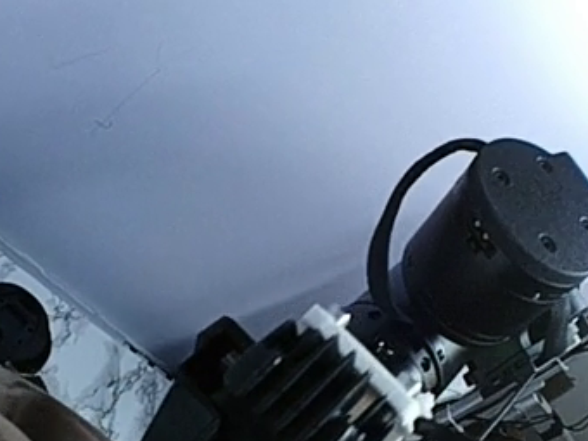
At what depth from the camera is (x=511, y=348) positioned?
0.262 metres

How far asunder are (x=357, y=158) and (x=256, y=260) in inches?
6.59

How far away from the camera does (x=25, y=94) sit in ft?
1.933

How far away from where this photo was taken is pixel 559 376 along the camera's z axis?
0.690 m

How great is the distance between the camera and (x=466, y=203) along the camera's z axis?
18.9cm

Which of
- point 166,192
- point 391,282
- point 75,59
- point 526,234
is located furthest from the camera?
point 166,192

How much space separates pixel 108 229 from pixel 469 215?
547 mm

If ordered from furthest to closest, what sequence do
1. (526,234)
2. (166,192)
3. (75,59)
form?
(166,192) → (75,59) → (526,234)

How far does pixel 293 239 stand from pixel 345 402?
0.540m

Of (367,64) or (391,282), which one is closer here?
(391,282)

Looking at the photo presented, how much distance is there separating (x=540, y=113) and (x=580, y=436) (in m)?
0.470

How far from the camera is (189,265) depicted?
677 millimetres

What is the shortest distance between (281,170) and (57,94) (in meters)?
0.255

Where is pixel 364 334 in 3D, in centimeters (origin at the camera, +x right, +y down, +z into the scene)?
(2.7, 4.3, 22.1)

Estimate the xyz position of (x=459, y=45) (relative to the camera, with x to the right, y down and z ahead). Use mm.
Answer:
(164, -172, 546)

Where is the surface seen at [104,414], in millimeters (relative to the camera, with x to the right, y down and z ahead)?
(-198, 203, 568)

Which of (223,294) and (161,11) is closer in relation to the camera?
(161,11)

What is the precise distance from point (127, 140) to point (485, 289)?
49.8cm

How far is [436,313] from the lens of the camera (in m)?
0.211

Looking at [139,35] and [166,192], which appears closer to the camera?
[139,35]

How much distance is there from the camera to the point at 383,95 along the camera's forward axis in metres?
0.575

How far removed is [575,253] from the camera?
18.3 cm

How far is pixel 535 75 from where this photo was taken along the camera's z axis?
55.1 centimetres
